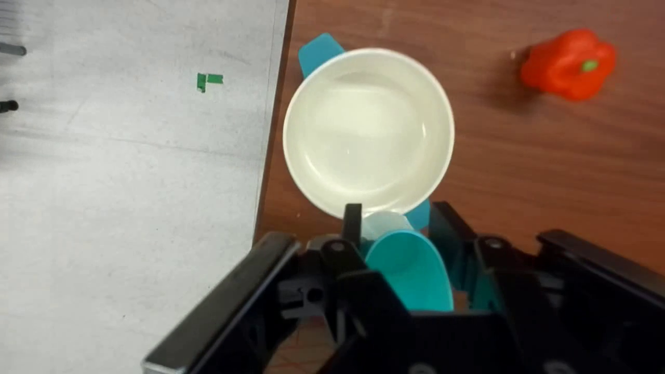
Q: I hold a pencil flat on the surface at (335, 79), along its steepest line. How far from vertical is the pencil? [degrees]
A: 16 degrees.
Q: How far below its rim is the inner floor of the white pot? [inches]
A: 2.3 inches.
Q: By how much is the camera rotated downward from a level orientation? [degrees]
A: 78 degrees.
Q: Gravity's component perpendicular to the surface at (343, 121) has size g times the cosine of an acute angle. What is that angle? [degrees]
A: 7 degrees.
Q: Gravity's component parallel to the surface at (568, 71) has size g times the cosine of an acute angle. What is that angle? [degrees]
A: 64 degrees.
